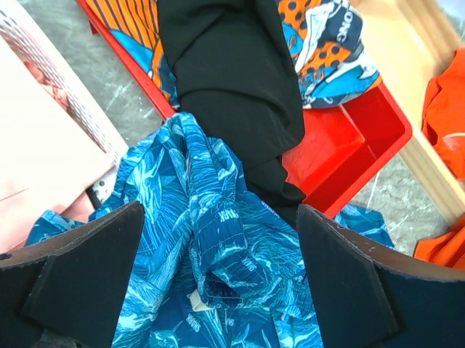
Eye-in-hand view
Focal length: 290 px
depth to the multicolour cloth @ (335,69) (millimetres) = 415
depth to the basket @ (19,30) (millimetres) = 279
the multicolour cloth @ (335,69) side-to-side offset (millimetres; count right as positive) = 154
the basket @ (19,30) sideways correction (millimetres; count right as positive) = -207
